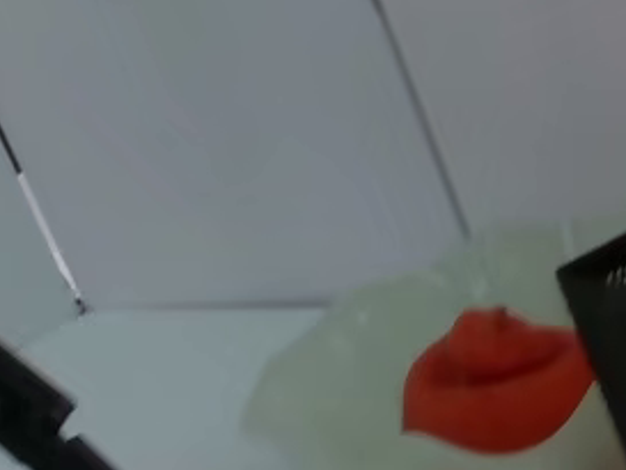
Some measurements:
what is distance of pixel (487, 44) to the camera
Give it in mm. 655 mm
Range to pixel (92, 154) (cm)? 95 cm
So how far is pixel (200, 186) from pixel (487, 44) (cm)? 28 cm
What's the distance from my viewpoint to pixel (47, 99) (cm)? 96 cm
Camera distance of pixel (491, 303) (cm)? 63 cm
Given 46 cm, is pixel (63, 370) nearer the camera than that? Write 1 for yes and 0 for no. 0
